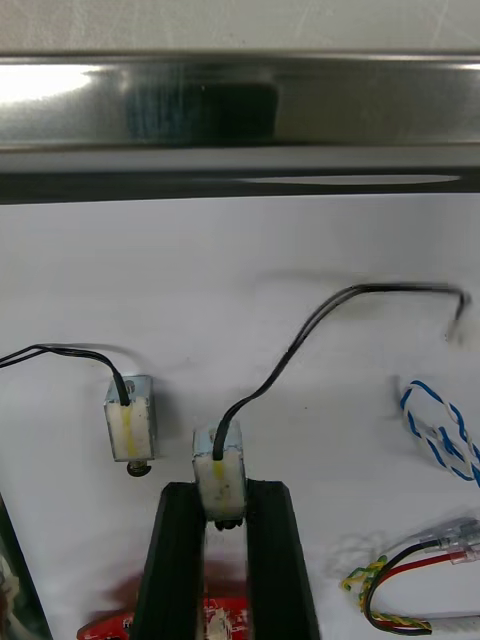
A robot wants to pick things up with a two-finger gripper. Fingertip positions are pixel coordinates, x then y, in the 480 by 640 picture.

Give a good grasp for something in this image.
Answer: [[81, 431], [179, 381]]

